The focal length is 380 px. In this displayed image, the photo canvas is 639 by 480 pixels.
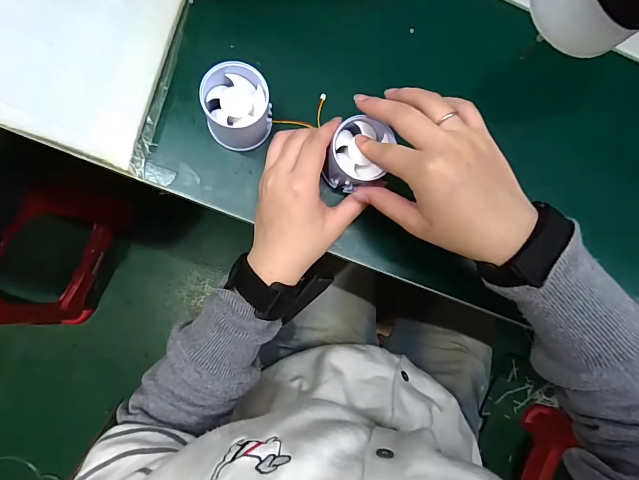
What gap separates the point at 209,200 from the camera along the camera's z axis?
0.328 meters

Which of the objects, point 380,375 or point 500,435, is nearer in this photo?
point 380,375

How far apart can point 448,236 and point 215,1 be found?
0.954 ft

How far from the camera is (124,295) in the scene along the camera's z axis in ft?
3.485

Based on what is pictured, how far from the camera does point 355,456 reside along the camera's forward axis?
269mm

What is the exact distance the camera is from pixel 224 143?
0.328 metres

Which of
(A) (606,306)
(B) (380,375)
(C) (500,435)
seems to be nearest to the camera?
(A) (606,306)

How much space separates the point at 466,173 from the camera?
230 mm

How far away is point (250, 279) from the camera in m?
0.304

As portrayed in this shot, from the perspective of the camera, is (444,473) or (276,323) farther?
(276,323)

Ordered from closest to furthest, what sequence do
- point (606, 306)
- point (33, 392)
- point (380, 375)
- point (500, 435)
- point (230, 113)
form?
point (606, 306) → point (230, 113) → point (380, 375) → point (33, 392) → point (500, 435)

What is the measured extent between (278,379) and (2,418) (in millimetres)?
992

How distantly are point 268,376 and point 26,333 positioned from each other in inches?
34.66

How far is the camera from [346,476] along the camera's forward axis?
9.70 inches

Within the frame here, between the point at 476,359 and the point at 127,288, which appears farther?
the point at 127,288

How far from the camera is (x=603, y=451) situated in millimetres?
275

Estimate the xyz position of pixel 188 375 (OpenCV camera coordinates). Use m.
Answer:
(-0.108, 0.111, 0.309)

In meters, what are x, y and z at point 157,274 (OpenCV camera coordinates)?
(-0.456, 0.097, 1.064)

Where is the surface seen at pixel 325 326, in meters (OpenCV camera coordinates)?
(0.008, 0.119, 0.522)

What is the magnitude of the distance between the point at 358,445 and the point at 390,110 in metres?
0.244

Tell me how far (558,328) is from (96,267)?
96.7 centimetres

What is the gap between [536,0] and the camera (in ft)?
0.611

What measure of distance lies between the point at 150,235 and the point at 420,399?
2.741ft
